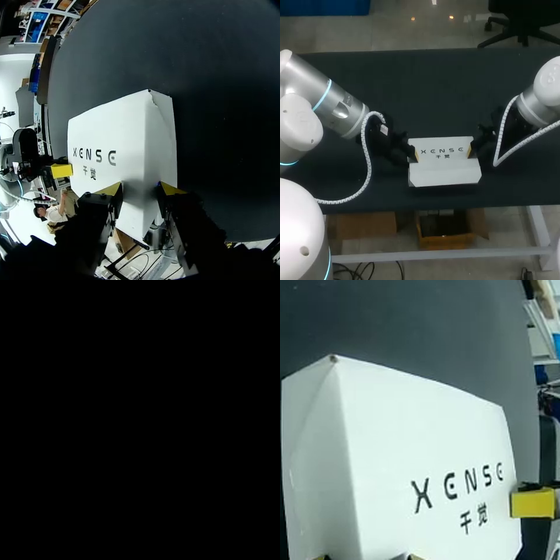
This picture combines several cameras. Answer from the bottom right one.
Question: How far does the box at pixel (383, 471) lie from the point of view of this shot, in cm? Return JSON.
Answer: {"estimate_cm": 10.7}

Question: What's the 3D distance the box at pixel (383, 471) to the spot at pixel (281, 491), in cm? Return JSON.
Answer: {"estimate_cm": 5.4}

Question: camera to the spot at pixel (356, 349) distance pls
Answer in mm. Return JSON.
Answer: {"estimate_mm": 161}

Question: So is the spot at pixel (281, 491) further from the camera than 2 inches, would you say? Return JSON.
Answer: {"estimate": true}

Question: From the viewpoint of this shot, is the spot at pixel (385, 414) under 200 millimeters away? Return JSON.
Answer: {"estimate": true}

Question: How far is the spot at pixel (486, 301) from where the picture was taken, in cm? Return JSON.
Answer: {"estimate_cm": 39.7}

